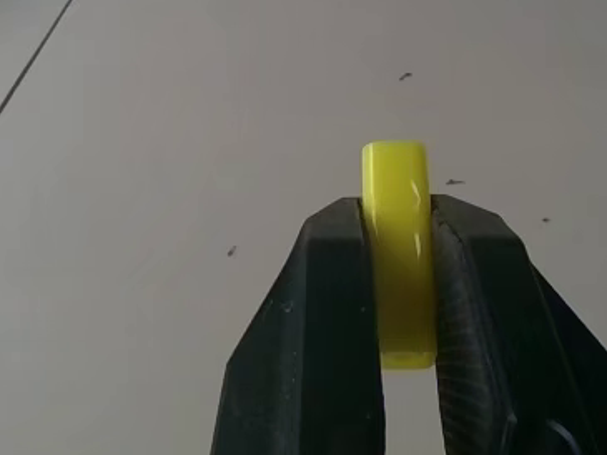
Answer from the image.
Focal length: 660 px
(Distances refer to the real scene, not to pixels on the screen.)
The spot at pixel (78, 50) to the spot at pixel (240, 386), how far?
0.213 meters or so.
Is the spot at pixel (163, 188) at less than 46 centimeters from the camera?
yes
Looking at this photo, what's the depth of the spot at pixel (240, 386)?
0.066 meters.
